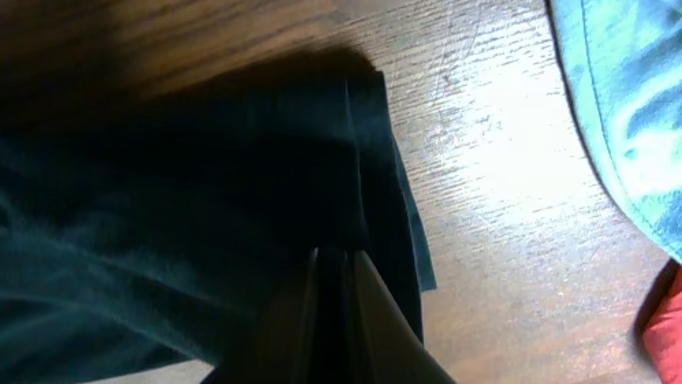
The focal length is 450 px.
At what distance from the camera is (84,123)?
15.0cm

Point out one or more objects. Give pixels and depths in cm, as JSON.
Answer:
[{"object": "dark green fabric", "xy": [170, 208], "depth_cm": 16.4}, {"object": "light blue cloth", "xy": [674, 97], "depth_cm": 16.6}]

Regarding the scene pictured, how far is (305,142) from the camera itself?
0.16m

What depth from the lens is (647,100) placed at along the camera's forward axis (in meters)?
0.17

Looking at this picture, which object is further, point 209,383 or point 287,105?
point 287,105

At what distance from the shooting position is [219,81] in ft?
0.49

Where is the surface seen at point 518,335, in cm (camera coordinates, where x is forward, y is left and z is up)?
(26.4, -10.4, -8.4)

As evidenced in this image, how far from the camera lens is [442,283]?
0.744ft

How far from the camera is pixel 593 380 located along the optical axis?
308mm

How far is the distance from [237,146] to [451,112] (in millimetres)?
82

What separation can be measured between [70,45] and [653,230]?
247mm

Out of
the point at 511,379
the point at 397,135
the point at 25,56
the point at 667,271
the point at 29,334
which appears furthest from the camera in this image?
the point at 511,379

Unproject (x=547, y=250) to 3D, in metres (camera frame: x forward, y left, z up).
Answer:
(0.222, -0.102, -0.029)

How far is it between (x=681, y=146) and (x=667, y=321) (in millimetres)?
122

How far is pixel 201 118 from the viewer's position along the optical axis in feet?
0.51

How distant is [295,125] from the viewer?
0.16 m

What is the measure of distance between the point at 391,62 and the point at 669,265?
0.659 feet

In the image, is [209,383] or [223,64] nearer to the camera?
[209,383]
